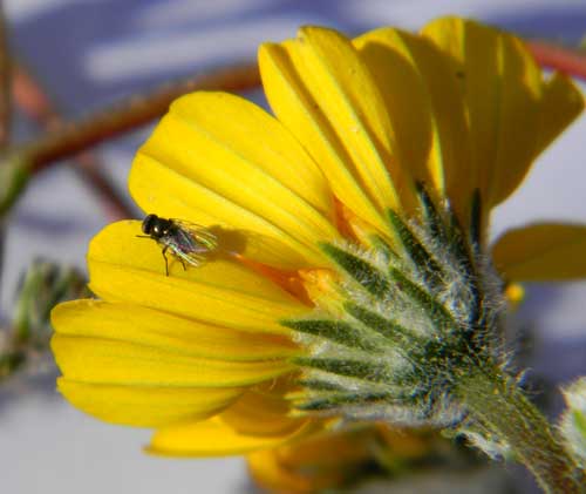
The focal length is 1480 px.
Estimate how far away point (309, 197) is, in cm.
7.7
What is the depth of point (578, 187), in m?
0.130
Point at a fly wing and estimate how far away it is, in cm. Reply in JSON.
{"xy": [196, 236], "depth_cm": 7.7}
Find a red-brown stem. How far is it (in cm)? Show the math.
Position in the image: (131, 115)
Endpoints: (26, 155), (256, 66)
Size in pixels = √((256 - 26)² + (155 - 66)²) = 247 px
True size ≈ 1.7 cm
Distance from the camera = focal length · true size / size in pixels = 1480 · 1.7 / 247 = 10.2 cm
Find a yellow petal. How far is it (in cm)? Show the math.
Position in the image: (164, 331)
Endpoints: (52, 312), (293, 352)
Size in pixels = √((293 - 52)² + (352 - 312)²) = 244 px
True size ≈ 1.3 cm
Distance from the camera = focal length · true size / size in pixels = 1480 · 1.3 / 244 = 7.9 cm
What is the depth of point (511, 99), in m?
0.083
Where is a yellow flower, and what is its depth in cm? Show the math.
Position in the image: (339, 459)
Endpoints: (252, 473), (444, 445)
Size in pixels = √((444 - 252)² + (473 - 445)²) = 194 px
True size ≈ 1.4 cm
Distance from the camera = focal length · true size / size in pixels = 1480 · 1.4 / 194 = 10.7 cm
